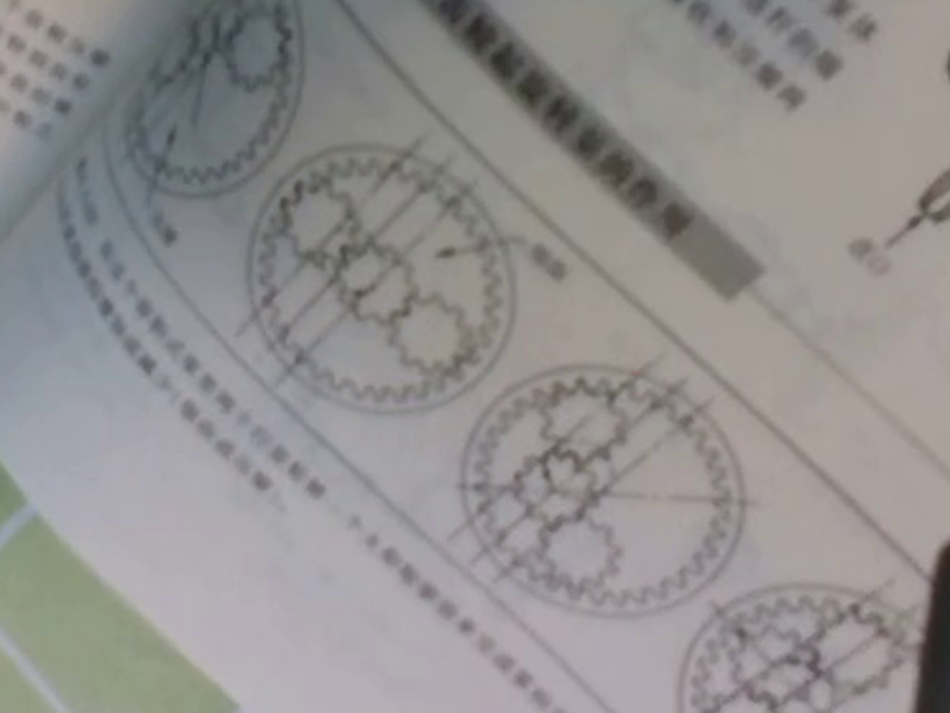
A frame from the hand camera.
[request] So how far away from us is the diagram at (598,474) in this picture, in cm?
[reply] 19.7
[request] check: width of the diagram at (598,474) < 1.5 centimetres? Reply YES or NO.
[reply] NO.
